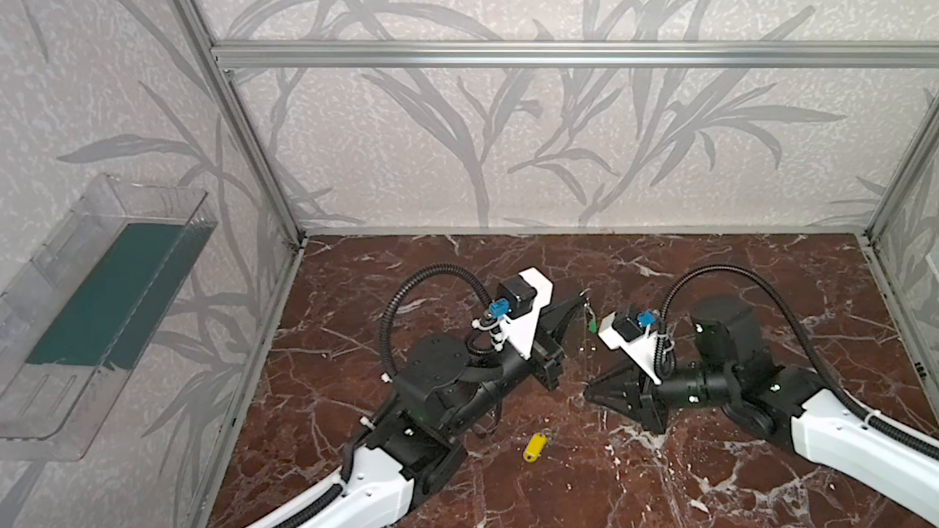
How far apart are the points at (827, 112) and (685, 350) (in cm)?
63.3
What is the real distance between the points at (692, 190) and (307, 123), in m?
0.73
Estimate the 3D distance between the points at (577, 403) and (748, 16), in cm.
66.5
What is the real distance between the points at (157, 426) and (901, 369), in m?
1.17
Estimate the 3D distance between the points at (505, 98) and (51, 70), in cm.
60.6
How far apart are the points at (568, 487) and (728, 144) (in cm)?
67.5
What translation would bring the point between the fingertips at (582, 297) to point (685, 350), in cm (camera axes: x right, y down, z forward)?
11.7, 6.1, 0.0
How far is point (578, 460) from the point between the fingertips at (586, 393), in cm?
21.0
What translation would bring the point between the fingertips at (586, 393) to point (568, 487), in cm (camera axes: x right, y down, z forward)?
-2.0, 16.5, 13.8
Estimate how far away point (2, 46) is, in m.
0.63
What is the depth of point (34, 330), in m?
0.66
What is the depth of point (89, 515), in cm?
74.9
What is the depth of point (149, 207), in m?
0.89
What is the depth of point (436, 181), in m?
1.19
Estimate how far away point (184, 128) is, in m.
0.93
